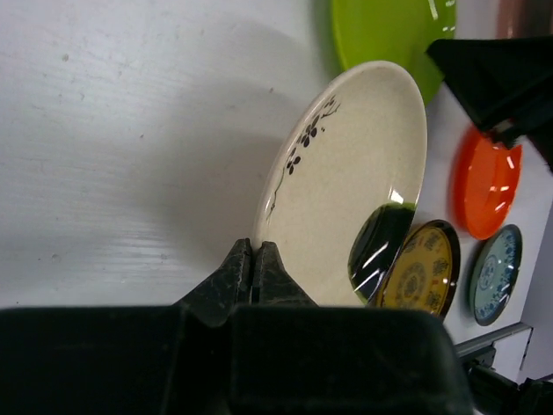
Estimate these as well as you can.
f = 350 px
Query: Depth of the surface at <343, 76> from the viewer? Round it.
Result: 14 centimeters
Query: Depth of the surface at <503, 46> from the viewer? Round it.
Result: 25 centimeters
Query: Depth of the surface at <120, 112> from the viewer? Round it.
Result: 17 centimeters
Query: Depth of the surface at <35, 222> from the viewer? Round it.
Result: 16 centimeters
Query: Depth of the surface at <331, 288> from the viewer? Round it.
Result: 21 centimeters
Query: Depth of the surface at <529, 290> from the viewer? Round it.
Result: 70 centimeters
